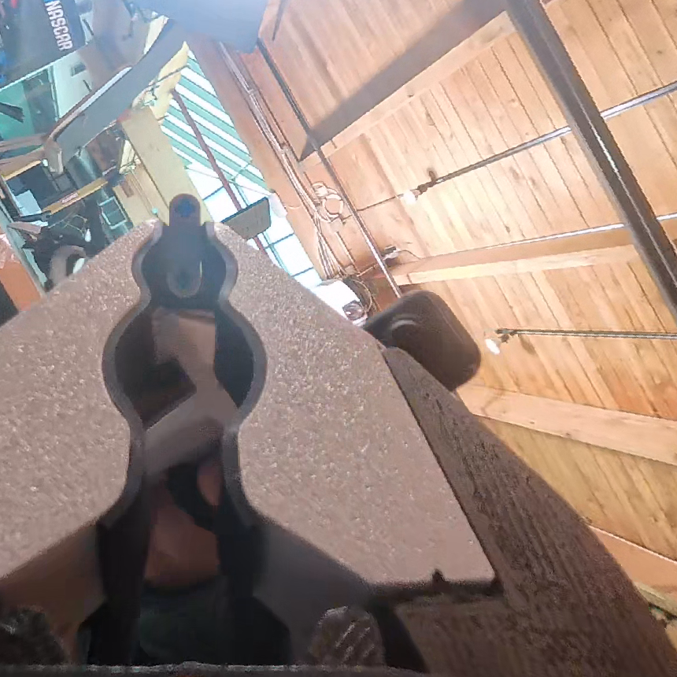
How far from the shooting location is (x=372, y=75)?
14.798 ft

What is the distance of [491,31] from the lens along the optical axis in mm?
3176

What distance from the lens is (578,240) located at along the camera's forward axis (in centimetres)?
388.1

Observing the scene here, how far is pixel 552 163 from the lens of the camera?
149.76 inches

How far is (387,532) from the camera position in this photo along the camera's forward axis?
0.074 m

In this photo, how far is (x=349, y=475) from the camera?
0.261 ft

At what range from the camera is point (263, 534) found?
0.072 metres

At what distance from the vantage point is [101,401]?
0.266 ft

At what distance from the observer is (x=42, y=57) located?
2.101 ft
